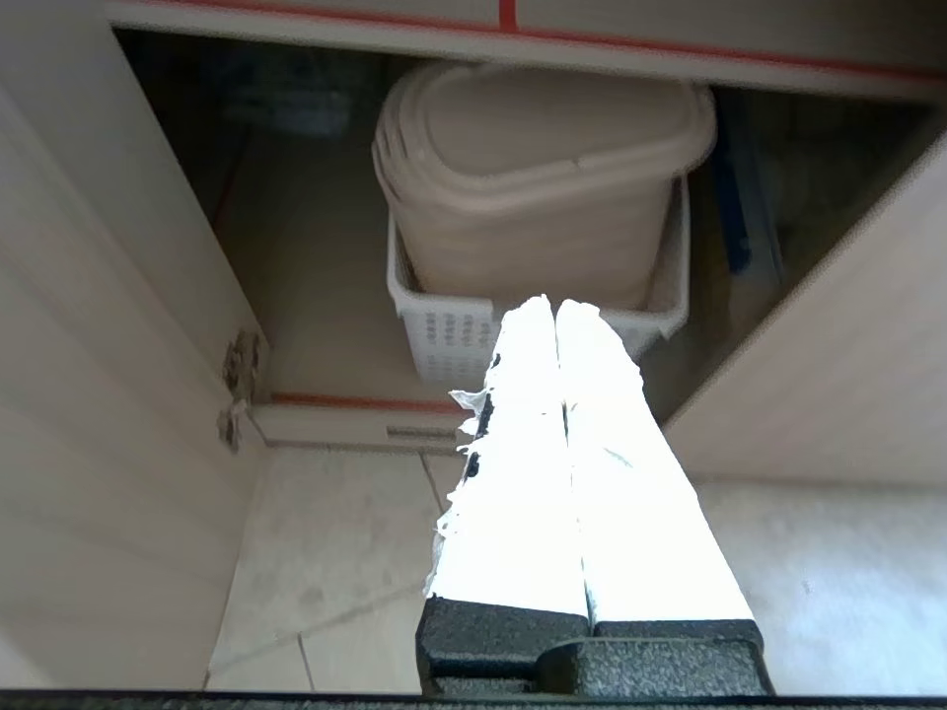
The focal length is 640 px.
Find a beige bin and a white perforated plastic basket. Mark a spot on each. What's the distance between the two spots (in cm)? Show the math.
Beige bin: at (532, 159), depth ≈ 44.8 cm
White perforated plastic basket: at (453, 323), depth ≈ 57.1 cm
Gap in the image plane ≈ 12.6 cm
Depth gap = 57.1 − 44.8 = 12.3 cm
Straight-line distance = √(gap in the image plane² + depth gap²) = √(12.6² + 12.3²) = 17.6 cm
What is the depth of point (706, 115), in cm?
46.5
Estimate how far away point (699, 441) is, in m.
0.628
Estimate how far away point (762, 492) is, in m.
0.784
